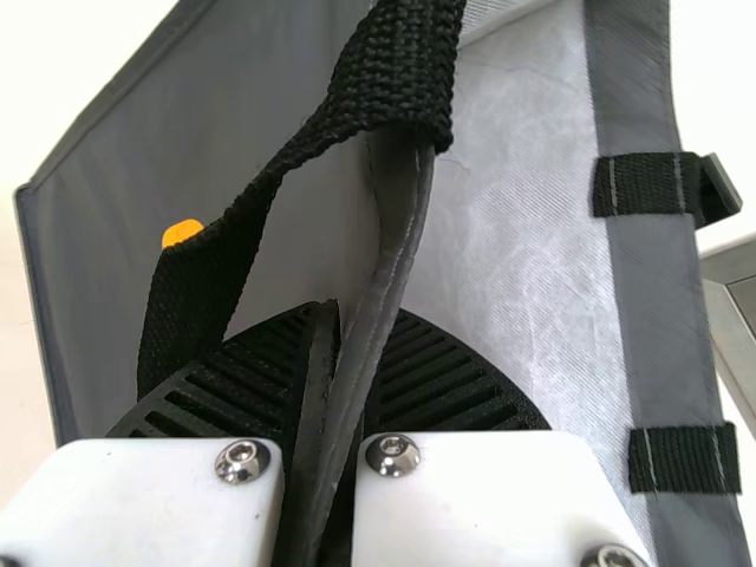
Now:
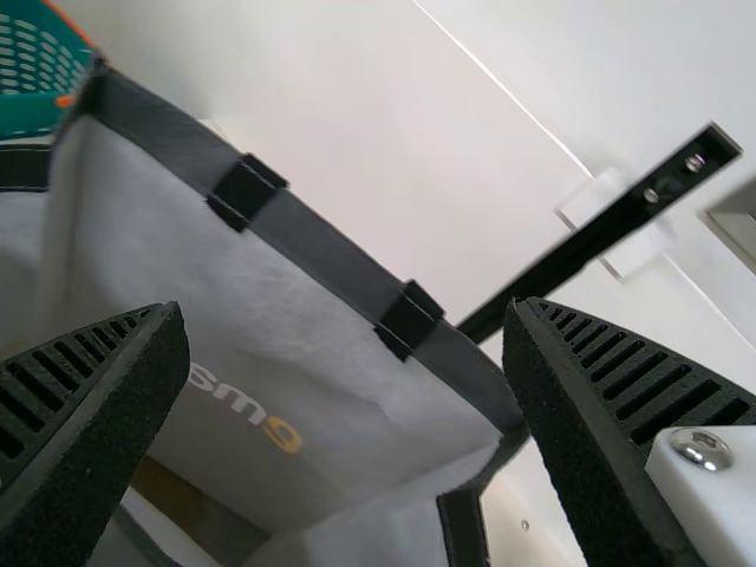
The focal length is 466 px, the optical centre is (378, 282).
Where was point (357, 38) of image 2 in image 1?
out of view
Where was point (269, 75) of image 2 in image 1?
out of view
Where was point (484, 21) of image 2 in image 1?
out of view
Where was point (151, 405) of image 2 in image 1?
on the gripper
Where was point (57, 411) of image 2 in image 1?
on the gripper
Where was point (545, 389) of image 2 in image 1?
on the gripper
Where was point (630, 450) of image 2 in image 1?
on the gripper
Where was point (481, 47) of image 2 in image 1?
out of view
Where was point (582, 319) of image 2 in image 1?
on the gripper
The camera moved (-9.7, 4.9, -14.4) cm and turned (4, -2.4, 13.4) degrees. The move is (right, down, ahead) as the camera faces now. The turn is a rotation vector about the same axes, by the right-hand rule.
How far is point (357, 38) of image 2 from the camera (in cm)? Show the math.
In image 1: out of view, so can't triangulate
Estimated depth ≈ 58.4 cm
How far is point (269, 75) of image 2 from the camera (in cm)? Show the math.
In image 1: out of view, so can't triangulate
Estimated depth ≈ 69.0 cm
